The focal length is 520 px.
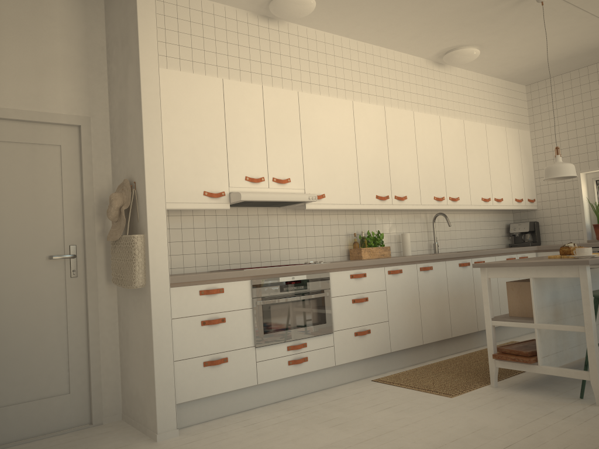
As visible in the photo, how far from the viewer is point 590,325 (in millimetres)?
3087

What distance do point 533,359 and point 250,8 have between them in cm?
319

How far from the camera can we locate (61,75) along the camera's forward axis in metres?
3.42

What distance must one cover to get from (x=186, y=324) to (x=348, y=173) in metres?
1.97

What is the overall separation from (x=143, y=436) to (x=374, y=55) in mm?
3658

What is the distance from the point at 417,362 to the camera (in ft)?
14.7

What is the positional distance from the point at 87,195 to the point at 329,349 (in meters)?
2.02

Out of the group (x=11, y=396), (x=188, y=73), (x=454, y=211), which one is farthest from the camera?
(x=454, y=211)

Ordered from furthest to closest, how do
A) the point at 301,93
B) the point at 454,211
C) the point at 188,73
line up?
the point at 454,211 → the point at 301,93 → the point at 188,73

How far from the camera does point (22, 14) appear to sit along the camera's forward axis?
3.31m

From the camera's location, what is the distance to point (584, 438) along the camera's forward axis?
2.58m

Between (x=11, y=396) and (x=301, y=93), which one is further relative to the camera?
(x=301, y=93)

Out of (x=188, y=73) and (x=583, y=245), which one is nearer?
(x=188, y=73)

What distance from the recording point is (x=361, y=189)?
4.51 metres

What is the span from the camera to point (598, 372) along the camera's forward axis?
3.06 meters

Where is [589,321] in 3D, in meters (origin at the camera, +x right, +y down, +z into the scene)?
(1.73, 0.60, 3.09)

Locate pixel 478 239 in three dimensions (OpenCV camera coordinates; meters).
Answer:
(2.09, 0.22, 6.04)

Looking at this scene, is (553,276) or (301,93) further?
(301,93)

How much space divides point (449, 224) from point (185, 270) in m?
2.81

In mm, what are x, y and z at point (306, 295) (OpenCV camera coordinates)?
(48, 536, 3715)

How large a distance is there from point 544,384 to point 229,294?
226 centimetres

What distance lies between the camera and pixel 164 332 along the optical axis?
9.99 feet

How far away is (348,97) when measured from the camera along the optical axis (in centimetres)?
453
